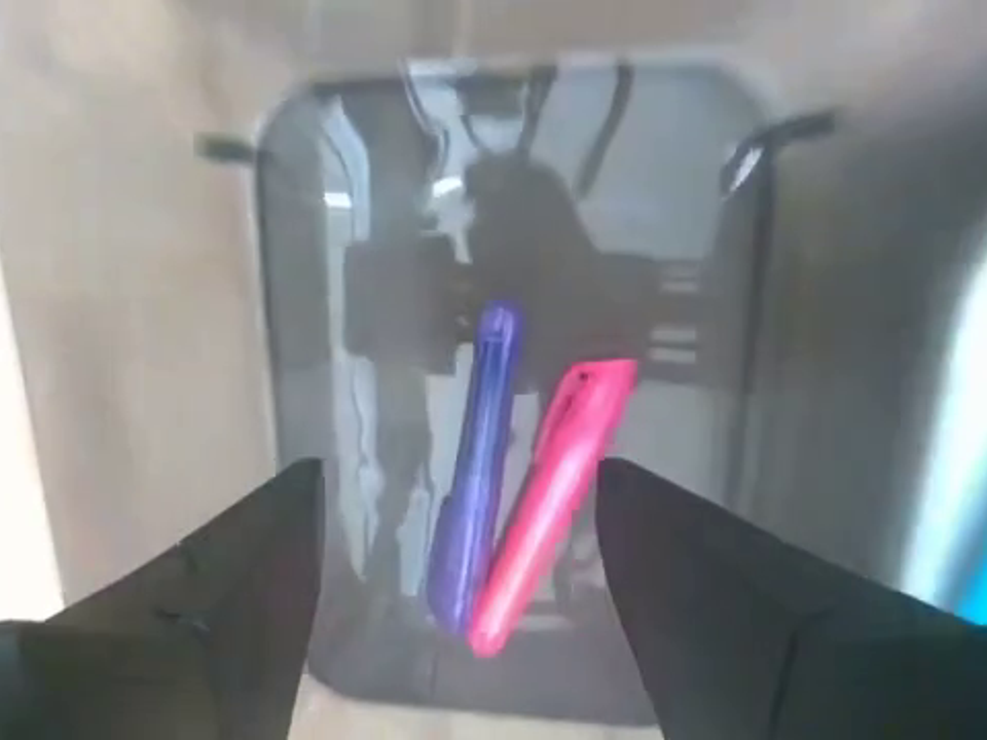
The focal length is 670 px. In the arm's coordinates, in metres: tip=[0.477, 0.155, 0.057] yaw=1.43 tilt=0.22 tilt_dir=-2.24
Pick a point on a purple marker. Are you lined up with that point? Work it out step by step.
Purple marker: at (467, 457)
Where the gripper would land: (490, 391)
Error right in the image ≈ -0.004 m
Error up in the image ≈ -0.019 m
Image right, in the arm's axes = (cos(yaw), sin(yaw)) = (cos(1.43), sin(1.43)) = (0.140, 0.990)
Image up, in the arm's axes = (-sin(yaw), cos(yaw)) = (-0.990, 0.140)
Move = error right * image right + error up * image up = -0.004 * (0.140, 0.990) + (-0.019) * (-0.990, 0.140) = (0.018, -0.007) m
New position = tip + move = (0.477, 0.155) + (0.018, -0.007) = (0.495, 0.148) m
Length of the move = sqrt(0.018^2 + (-0.007)^2) = 0.019 m
Lined up (within 0.02 m)? 0.019 < 0.02, so yes
